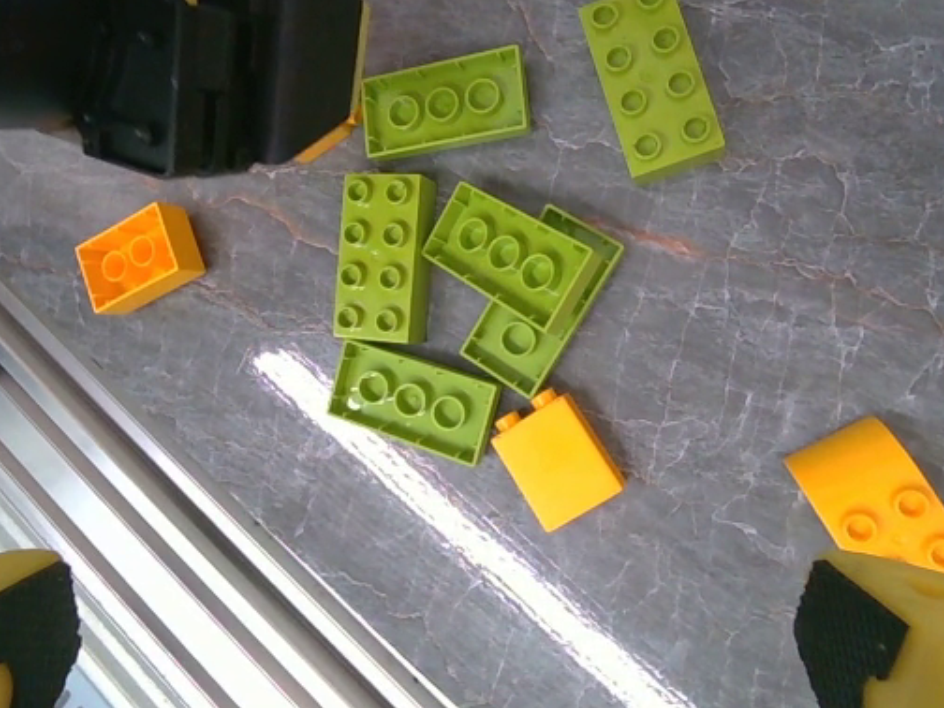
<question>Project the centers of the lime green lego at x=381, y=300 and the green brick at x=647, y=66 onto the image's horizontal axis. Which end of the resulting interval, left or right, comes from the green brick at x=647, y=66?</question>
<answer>right</answer>
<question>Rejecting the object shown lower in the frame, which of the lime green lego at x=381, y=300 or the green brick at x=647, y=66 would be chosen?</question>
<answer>the green brick</answer>
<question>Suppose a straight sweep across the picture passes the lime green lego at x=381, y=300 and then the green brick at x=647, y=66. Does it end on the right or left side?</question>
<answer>right</answer>
